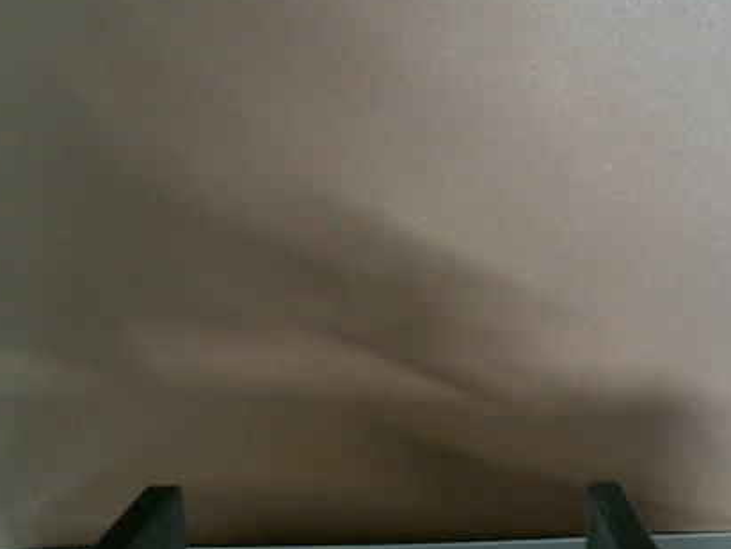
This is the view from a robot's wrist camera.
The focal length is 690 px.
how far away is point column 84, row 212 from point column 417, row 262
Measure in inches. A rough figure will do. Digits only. 4
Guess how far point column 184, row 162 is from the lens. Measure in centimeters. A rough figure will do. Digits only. 18
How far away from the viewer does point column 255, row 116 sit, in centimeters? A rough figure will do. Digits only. 17
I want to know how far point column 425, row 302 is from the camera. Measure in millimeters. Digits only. 198
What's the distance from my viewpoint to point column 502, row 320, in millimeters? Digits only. 200
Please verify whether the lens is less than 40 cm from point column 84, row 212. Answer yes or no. Yes
